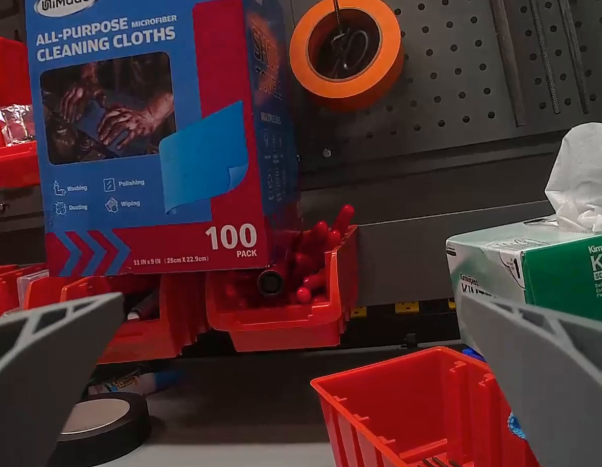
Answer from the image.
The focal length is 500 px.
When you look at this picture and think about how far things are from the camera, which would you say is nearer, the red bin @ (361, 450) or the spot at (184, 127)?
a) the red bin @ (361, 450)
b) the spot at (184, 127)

a)

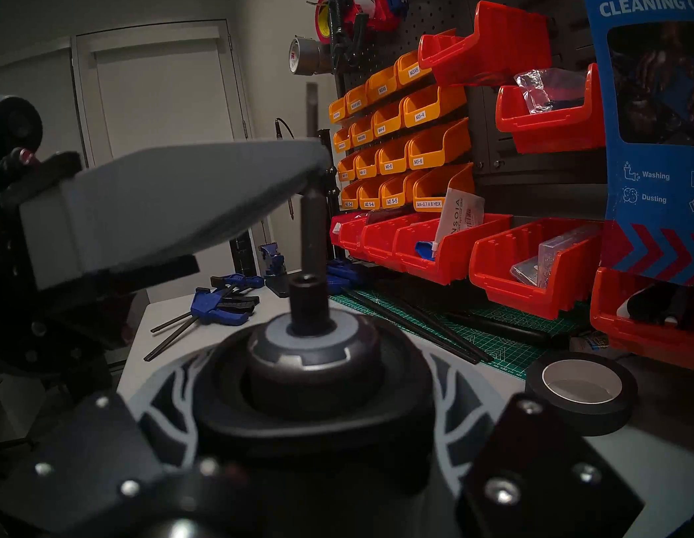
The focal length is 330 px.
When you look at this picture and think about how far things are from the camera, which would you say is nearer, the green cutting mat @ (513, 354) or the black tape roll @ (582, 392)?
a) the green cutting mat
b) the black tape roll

b)

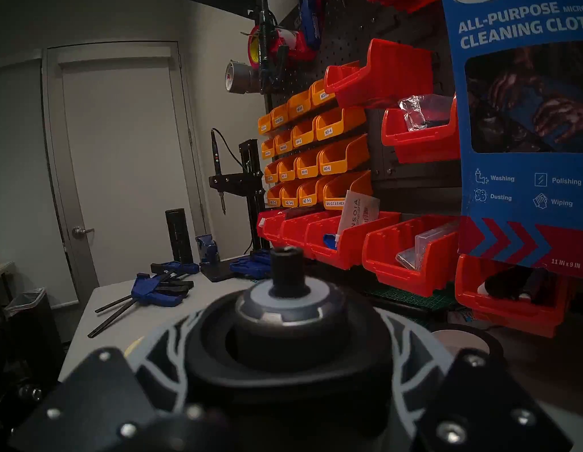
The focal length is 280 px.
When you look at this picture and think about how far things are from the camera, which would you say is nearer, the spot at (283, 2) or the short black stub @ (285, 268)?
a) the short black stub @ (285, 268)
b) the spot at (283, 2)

a)

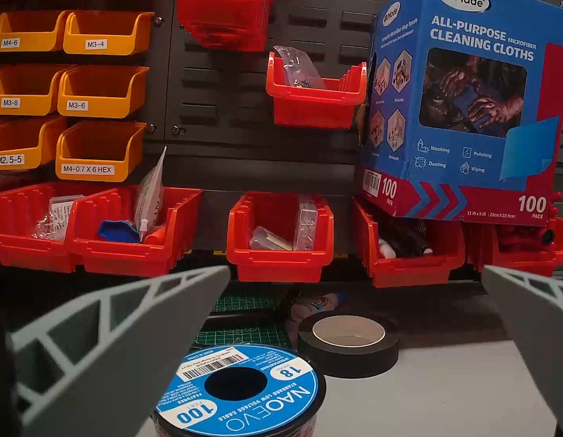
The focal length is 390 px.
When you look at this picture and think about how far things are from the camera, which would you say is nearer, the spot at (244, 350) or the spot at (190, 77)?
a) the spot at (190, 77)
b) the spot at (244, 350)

b)

